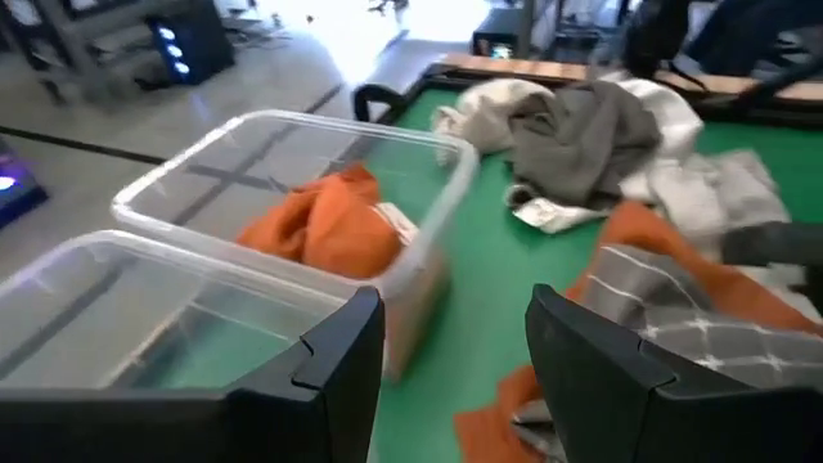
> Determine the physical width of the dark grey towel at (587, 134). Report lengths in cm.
Around 18.5 cm, I'd say.
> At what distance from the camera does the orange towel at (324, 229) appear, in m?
I'd say 0.301 m.
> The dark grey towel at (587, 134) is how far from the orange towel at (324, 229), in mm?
364 mm
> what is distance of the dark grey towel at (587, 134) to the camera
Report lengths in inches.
Roughly 19.9 in from the viewpoint.
